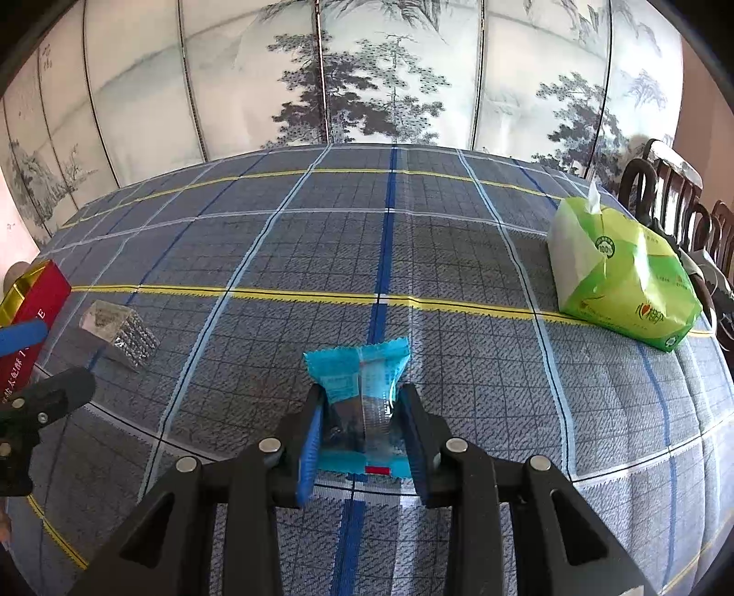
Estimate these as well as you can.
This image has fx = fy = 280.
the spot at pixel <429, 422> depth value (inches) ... 3.4
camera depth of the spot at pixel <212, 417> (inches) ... 4.8
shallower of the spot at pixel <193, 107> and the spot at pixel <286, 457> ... spot at pixel <286, 457>
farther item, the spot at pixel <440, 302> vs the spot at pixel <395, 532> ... spot at pixel <440, 302>
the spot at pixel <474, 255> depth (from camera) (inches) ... 7.7
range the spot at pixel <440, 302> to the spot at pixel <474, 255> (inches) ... 2.4
